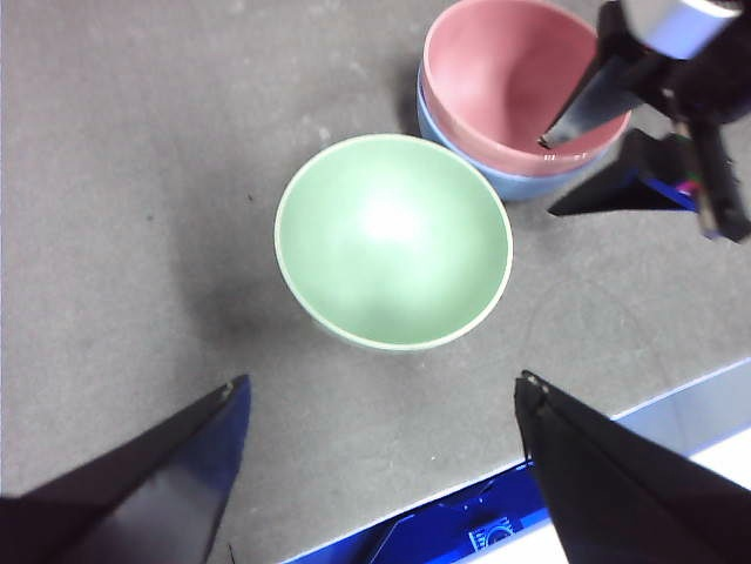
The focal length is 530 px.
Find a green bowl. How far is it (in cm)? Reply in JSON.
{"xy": [394, 240], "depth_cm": 39.7}
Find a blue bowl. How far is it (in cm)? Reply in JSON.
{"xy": [505, 180], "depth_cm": 36.2}
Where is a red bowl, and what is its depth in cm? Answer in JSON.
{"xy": [500, 72], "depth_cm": 43.6}
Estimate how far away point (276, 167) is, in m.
0.425
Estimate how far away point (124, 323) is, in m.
0.368
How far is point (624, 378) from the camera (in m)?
0.389
